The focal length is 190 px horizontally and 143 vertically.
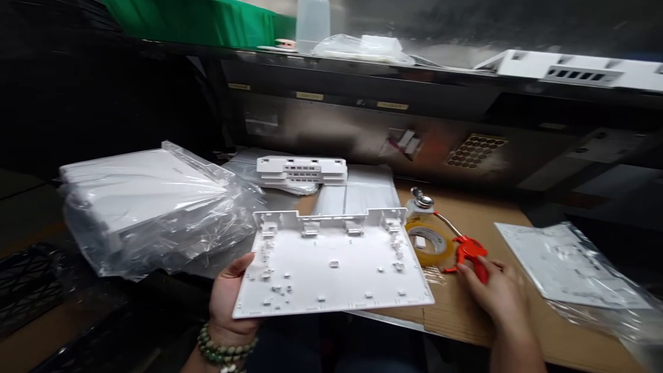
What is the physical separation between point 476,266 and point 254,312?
43.3 centimetres

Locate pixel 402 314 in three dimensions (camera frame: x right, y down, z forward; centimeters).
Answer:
(12.1, 28.8, 30.8)

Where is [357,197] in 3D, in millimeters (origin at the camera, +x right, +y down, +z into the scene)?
(71, 37, 498)

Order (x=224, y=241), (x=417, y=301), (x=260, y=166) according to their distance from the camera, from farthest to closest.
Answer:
(x=260, y=166)
(x=224, y=241)
(x=417, y=301)

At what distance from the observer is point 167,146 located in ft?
1.278

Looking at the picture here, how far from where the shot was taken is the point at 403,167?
0.636 meters

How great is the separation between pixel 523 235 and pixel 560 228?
0.110 meters

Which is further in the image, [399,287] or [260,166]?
[260,166]

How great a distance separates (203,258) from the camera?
0.357 metres

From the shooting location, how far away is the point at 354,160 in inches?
26.25

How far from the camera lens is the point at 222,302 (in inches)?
8.39

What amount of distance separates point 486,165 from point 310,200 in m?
0.553

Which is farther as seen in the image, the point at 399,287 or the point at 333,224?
the point at 333,224

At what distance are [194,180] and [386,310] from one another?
1.417 feet

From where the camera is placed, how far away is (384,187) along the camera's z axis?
21.37 inches

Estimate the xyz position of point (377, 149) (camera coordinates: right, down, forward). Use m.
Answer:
(0.156, -0.164, 0.621)

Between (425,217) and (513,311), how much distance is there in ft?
0.783

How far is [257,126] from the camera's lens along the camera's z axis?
0.625m

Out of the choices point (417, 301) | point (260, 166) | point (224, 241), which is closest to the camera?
point (417, 301)

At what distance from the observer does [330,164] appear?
502 mm

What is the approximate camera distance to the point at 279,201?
560 millimetres

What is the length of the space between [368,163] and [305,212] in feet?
1.043

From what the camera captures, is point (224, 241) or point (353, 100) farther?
point (353, 100)
